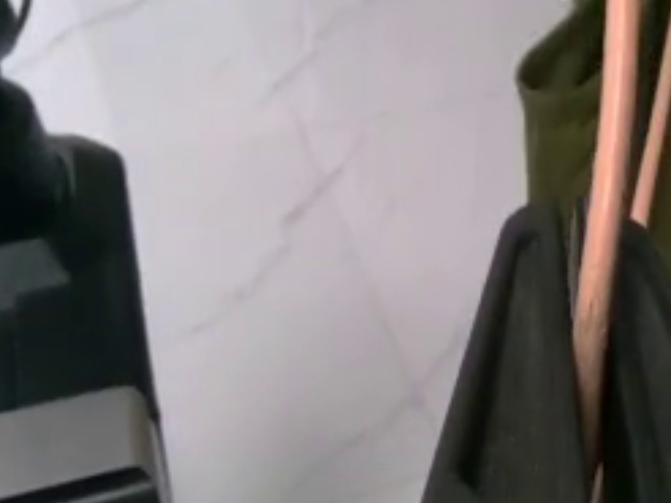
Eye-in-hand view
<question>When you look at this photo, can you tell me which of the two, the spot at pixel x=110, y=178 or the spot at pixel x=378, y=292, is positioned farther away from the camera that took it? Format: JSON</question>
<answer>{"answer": "spot at pixel x=378, y=292"}</answer>
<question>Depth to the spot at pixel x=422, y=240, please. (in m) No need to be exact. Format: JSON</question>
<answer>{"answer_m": 1.6}</answer>
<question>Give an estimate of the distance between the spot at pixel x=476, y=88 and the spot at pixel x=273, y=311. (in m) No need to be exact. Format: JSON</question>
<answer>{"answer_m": 0.7}</answer>
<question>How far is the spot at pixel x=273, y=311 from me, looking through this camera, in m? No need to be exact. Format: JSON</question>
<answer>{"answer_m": 1.5}</answer>
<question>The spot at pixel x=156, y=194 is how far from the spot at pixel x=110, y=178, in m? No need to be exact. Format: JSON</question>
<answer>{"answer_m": 1.1}</answer>
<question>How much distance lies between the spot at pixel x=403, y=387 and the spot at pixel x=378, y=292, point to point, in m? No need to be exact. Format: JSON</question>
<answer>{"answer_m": 0.2}</answer>
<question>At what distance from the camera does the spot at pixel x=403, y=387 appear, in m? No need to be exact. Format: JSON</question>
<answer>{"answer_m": 1.4}</answer>
